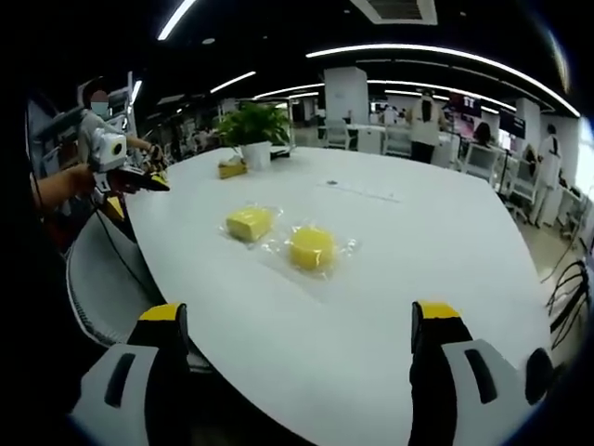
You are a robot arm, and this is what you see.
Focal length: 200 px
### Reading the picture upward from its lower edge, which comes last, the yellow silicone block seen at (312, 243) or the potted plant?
the potted plant

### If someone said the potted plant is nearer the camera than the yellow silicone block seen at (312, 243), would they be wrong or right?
wrong

